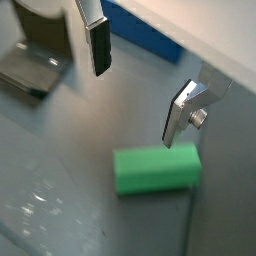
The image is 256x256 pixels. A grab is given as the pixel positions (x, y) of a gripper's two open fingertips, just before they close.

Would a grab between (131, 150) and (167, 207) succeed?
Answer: Yes

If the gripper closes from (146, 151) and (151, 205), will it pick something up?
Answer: Yes

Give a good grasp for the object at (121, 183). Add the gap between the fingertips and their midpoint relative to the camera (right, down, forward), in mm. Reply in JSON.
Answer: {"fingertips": [[153, 144], [166, 211]], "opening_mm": 68, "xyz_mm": [44, 46, 202]}

